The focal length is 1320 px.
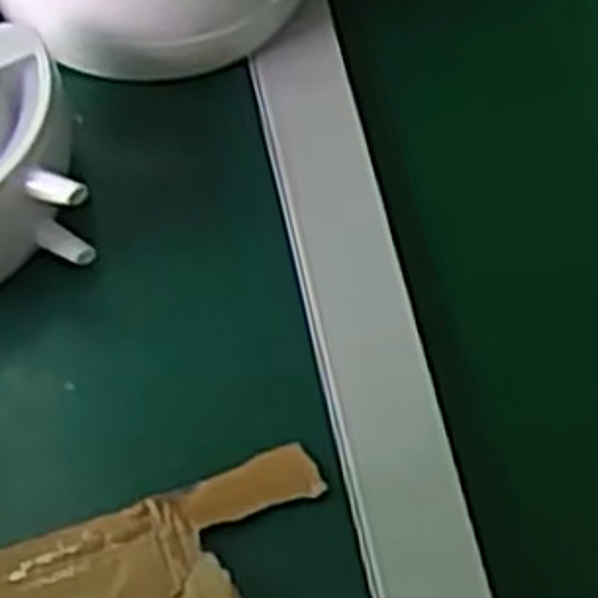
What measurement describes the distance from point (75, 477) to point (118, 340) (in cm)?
5.8

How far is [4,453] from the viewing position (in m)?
0.521

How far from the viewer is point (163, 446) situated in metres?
0.506

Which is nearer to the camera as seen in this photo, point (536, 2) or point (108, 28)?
point (108, 28)

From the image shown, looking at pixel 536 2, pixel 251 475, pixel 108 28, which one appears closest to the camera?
pixel 251 475

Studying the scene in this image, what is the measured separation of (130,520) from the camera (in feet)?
1.533

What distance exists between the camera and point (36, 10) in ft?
1.856

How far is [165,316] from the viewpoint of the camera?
51.7 centimetres

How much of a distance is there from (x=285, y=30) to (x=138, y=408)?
0.198 m

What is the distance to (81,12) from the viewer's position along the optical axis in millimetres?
562

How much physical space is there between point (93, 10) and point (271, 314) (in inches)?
6.14

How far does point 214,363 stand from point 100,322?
0.053m

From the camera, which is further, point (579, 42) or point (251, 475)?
point (579, 42)

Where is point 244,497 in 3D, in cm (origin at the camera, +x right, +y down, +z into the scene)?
(-2.0, 7.2, 48.0)

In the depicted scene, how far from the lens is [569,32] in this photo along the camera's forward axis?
2.379 feet

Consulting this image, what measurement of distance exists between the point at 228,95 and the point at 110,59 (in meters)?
0.053

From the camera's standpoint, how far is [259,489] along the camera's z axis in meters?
0.482

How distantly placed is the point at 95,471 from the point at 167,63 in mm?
183

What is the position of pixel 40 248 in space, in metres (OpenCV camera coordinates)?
(-0.104, -0.021, 0.531)

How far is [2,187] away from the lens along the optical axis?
1.643 ft

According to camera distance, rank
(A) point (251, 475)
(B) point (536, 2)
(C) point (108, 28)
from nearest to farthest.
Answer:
(A) point (251, 475)
(C) point (108, 28)
(B) point (536, 2)

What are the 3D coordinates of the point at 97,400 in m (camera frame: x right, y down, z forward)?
(-0.078, 0.039, 0.507)
